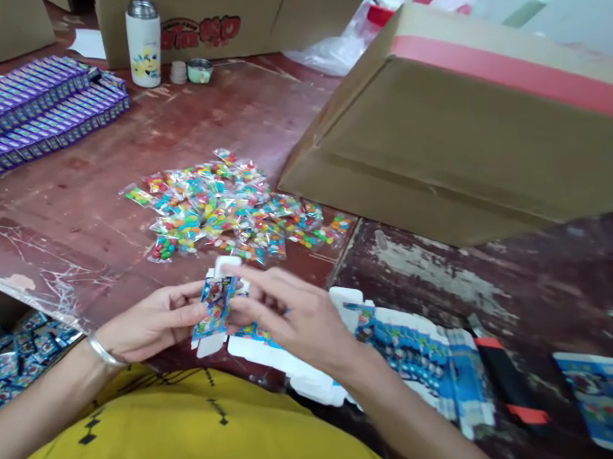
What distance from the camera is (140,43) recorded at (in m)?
0.46

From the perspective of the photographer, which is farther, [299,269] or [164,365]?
[299,269]

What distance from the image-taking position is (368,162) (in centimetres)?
44.6

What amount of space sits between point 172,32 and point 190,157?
0.42m

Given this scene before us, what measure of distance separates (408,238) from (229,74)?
0.68 metres

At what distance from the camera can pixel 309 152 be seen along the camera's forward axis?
44.4 centimetres

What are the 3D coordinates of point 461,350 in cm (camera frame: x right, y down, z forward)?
(19.8, 22.0, 50.3)

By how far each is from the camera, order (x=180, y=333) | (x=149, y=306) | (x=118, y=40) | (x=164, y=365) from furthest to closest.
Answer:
(x=118, y=40), (x=164, y=365), (x=180, y=333), (x=149, y=306)

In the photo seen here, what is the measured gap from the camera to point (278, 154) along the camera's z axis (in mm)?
624

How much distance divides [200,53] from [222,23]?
94 millimetres

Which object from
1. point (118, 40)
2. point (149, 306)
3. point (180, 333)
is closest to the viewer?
point (149, 306)

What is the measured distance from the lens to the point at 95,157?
1.362ft

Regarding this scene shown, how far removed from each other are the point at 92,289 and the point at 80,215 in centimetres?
15.6

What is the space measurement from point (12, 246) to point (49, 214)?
7.9cm

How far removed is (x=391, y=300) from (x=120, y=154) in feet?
1.88

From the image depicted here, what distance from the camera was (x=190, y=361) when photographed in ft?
1.12

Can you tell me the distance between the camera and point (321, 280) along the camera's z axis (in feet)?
1.62

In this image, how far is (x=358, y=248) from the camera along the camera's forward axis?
0.56m

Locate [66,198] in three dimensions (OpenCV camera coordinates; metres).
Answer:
(-0.377, -0.066, 0.360)

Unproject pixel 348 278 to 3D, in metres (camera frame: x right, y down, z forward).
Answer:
(0.060, 0.106, 0.522)

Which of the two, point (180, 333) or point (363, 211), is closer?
point (180, 333)

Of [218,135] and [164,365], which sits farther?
[218,135]

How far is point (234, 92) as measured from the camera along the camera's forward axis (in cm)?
67.4
